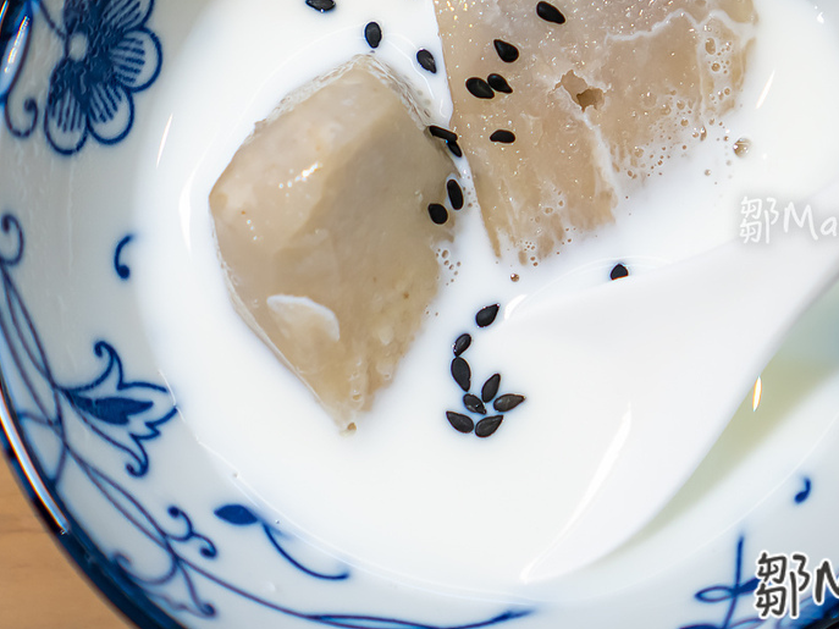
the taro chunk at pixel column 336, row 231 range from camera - 11.2 cm.
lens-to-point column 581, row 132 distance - 11.9 cm.
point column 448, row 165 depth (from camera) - 12.0 cm.
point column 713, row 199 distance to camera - 12.1 cm.
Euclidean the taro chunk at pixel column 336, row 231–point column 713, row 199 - 4.3 cm.
